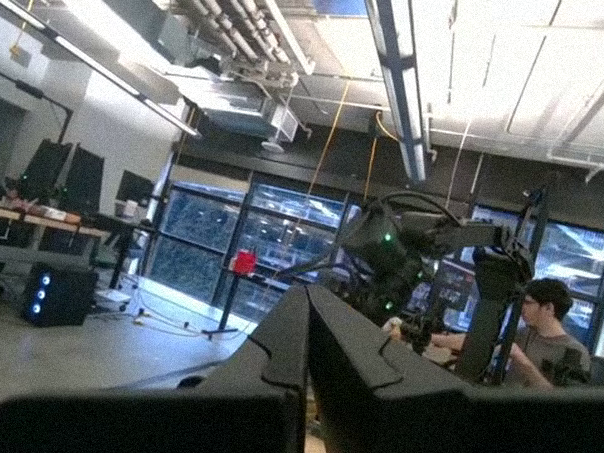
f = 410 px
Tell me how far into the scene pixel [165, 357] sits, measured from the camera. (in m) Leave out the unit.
3.33
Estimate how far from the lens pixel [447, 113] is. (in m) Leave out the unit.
4.03
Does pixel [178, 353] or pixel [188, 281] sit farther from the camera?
pixel [188, 281]
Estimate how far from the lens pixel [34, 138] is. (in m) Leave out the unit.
3.70
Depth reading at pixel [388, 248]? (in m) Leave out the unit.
0.51
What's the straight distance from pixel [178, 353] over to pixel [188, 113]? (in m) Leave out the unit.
3.26
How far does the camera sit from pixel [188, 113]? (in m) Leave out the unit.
5.39
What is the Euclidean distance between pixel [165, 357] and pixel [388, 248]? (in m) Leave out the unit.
3.26
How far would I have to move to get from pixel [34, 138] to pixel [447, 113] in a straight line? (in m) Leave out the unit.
3.96
